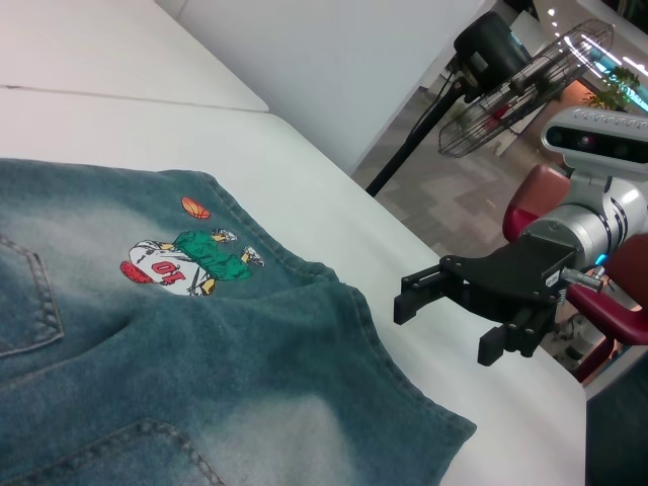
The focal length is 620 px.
What distance is point 138,209 from the camera at in m?

0.463 meters

Is the gap between the camera and point 338,369 smaller than 0.3 meters? (yes/no)

no

The hem at 405,385 and point 373,299: which one is nearer to the camera?

the hem at 405,385

Please report the distance between the lens and point 72,394. Use m.

0.285 meters

Distance of point 536,259 from the lens in m?

0.456 meters

At what distance from the camera does point 228,244 appear in m?

0.507 meters

Give the depth of point 521,289 relative to the camera. Use m.

0.423 meters

